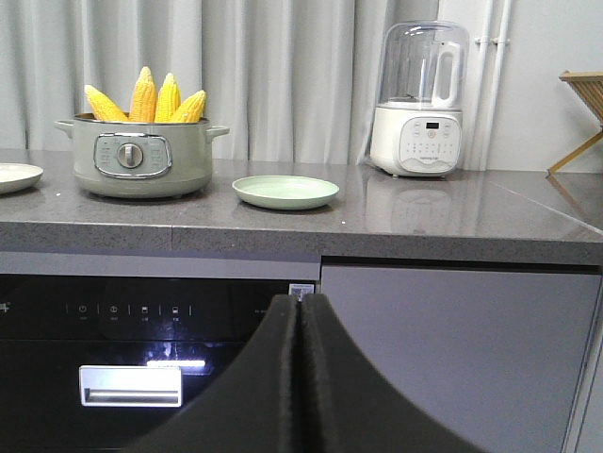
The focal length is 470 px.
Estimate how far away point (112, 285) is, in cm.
73.4
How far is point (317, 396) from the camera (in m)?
0.078
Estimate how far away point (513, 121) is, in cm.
132.4
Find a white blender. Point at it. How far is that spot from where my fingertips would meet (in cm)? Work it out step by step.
Where the fingertips would meet: pixel (302, 327), depth ≈ 12.0 cm
White blender: pixel (417, 104), depth ≈ 113.7 cm
Forward = object depth − fingertip depth = 113.7 − 12.0 = 101.7 cm
Right of the fingertips ≈ 28.0 cm
Down from the fingertips ≈ -29.0 cm
Distance = √(forward² + right² + down²) = √(101.7² + 28.0² + (-29.0)²) = 109.4 cm
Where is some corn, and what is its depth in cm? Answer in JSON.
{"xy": [149, 98], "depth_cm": 93.2}
